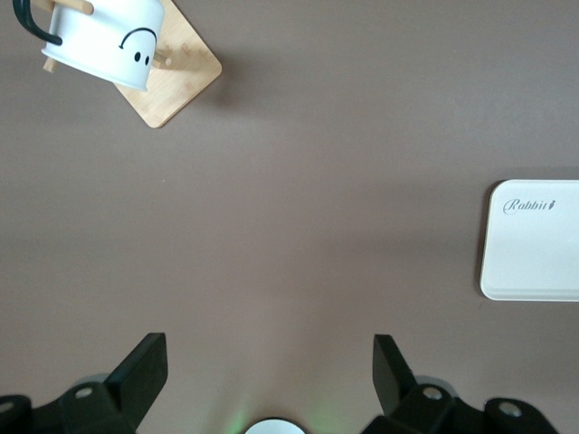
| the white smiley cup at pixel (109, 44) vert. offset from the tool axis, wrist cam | 208 mm up. |
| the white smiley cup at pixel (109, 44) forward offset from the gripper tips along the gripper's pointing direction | 168 mm. |
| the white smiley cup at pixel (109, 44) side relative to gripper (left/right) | Left. |
